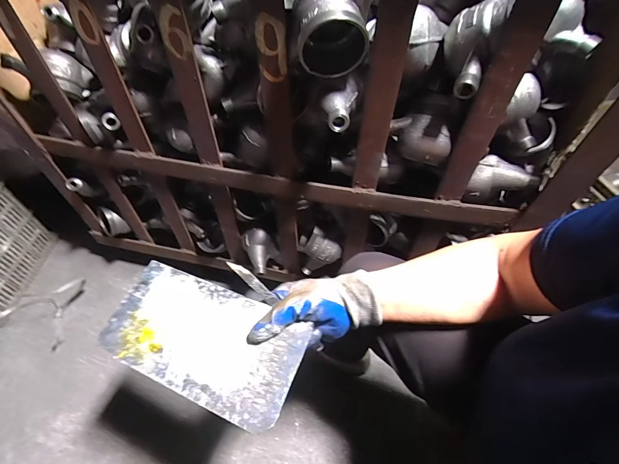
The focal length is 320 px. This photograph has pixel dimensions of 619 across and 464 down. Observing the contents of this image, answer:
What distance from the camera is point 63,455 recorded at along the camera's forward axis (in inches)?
26.78

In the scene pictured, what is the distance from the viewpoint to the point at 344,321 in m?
0.372

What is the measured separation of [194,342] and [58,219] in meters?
1.025

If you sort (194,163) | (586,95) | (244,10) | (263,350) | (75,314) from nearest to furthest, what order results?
(263,350) → (244,10) → (586,95) → (194,163) → (75,314)

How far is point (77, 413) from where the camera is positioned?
72.3cm

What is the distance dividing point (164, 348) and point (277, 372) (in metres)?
0.136

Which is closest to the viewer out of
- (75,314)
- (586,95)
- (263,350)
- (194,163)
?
(263,350)

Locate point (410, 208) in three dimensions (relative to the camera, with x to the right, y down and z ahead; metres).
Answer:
(0.165, -0.039, 0.526)

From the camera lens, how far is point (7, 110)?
1.886 ft

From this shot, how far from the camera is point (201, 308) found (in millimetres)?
390

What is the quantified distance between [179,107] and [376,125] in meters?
0.305

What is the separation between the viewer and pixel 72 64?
554 millimetres

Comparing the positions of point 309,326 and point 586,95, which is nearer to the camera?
point 309,326

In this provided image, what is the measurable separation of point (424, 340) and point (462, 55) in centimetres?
34.3

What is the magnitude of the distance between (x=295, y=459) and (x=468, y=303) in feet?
1.807

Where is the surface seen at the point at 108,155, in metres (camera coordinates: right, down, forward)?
(-0.382, -0.144, 0.609)

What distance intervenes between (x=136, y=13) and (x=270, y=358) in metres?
0.501

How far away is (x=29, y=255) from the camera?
0.926 metres

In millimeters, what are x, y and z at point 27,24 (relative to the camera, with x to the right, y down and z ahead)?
(-530, -389, 604)

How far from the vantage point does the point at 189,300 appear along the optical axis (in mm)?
397

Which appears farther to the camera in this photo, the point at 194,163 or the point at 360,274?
the point at 194,163

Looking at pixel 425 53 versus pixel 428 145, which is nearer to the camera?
pixel 425 53

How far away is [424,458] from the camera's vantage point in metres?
0.661
